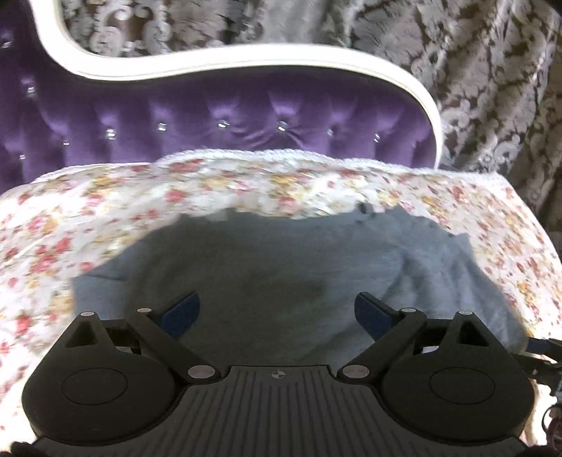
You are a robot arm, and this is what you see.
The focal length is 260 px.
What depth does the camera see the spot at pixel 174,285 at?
About 197 mm.

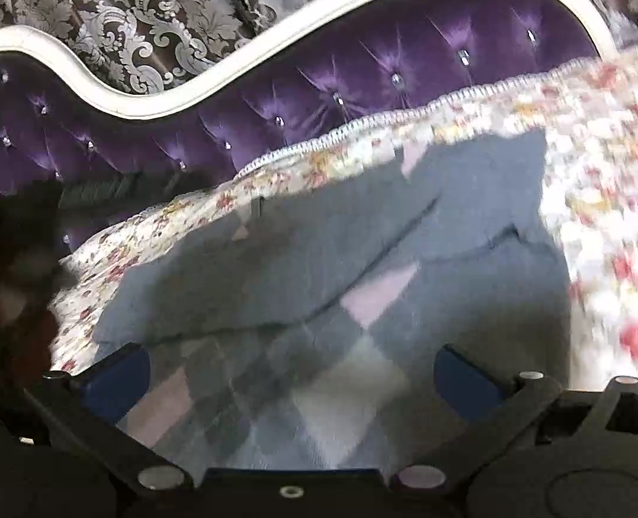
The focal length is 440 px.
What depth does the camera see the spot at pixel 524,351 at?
About 193 mm.

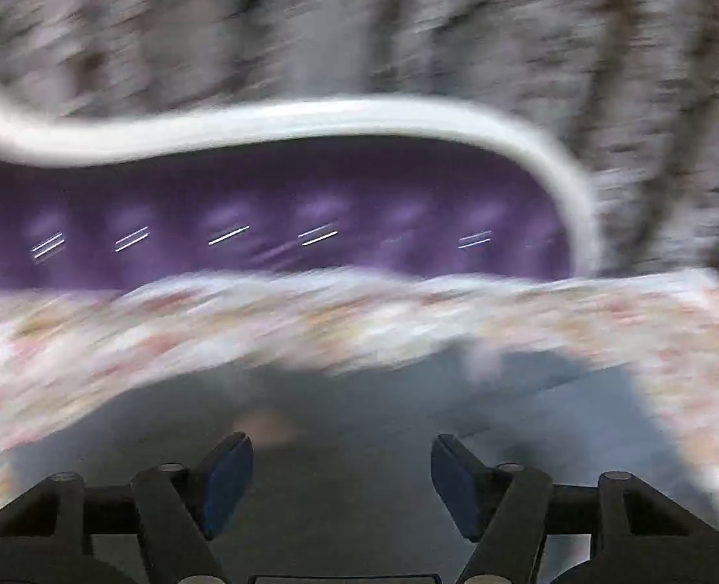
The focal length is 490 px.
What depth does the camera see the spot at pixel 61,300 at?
About 360 mm.

